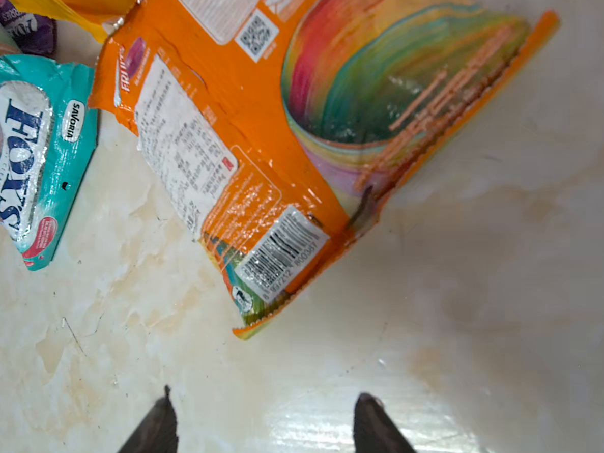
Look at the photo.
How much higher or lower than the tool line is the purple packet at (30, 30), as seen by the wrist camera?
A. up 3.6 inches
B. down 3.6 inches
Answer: A
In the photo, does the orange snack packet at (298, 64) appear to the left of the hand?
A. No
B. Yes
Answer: A
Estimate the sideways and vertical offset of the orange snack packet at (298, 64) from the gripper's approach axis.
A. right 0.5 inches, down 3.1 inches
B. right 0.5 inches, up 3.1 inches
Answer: B
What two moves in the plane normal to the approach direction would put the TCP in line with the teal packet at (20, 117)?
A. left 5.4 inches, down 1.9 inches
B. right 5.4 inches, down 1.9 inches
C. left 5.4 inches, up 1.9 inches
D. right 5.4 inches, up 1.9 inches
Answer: C
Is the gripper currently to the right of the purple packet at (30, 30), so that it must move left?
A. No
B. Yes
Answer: B
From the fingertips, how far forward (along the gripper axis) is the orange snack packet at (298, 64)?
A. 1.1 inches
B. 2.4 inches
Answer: B
